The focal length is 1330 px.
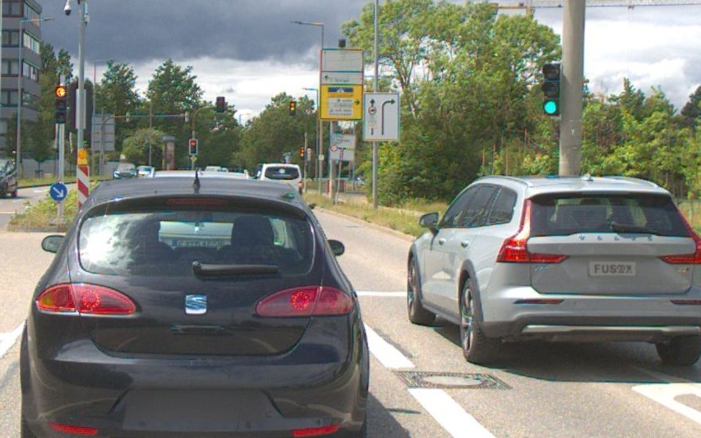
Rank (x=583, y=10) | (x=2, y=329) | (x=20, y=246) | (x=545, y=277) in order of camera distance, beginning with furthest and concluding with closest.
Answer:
(x=20, y=246) → (x=583, y=10) → (x=2, y=329) → (x=545, y=277)

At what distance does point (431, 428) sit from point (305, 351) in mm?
2206

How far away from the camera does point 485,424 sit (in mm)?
8237

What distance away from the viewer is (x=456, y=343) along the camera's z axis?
12.1 meters

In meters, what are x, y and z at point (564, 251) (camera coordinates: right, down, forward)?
(1.58, 0.23, 10.11)

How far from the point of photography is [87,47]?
1506 inches

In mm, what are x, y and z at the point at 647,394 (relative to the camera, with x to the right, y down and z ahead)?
(2048, 1149, 9508)

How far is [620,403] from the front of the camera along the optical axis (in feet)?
30.0

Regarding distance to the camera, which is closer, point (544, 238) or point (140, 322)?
point (140, 322)

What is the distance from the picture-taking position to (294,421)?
6.07m

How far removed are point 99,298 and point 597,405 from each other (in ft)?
13.4

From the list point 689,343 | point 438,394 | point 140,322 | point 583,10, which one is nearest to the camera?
point 140,322

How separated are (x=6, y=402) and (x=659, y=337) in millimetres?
5075

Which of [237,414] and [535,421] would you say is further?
[535,421]

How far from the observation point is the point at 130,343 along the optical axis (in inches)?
239

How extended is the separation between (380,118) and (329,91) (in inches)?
841

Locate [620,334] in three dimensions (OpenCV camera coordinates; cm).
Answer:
(205, 84, 1045)

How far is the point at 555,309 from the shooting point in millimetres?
10098

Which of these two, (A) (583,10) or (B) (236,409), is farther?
(A) (583,10)

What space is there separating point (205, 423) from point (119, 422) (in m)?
0.46

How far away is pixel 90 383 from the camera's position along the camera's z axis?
6.04 m

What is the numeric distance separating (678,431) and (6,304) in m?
8.59

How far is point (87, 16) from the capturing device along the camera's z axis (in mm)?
38043
